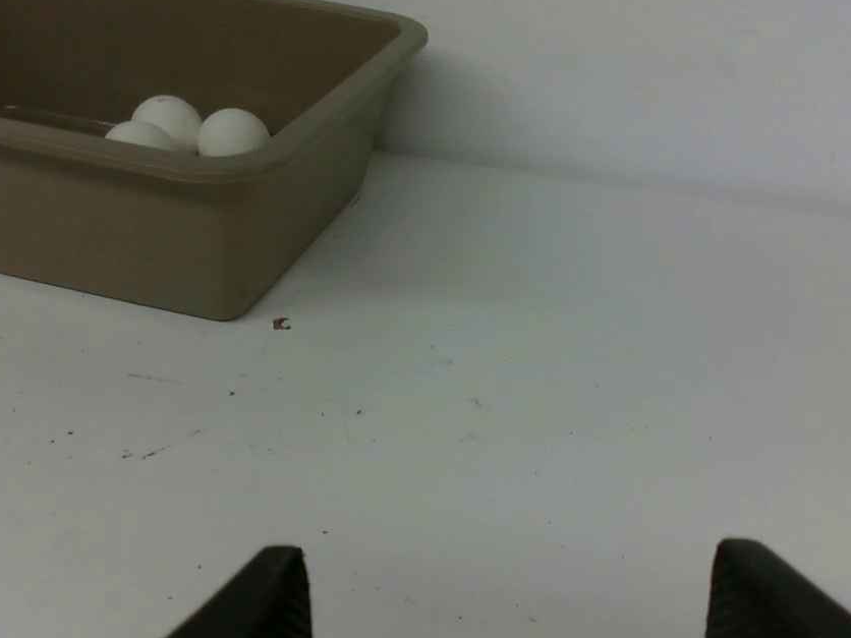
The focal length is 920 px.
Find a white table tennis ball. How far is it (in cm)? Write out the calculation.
Pixel: (234, 132)
Opposite edges: (199, 136), (265, 125)
Span in the image = sqrt((265 - 199)**2 + (136 - 125)**2) = 67 px
True span ~ 3.7 cm
Depth = focal length * true span / span in the image = 920 * 3.7 / 67 = 50.8 cm
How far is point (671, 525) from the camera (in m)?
0.342
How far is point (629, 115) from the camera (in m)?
0.565
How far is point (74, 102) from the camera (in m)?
0.583
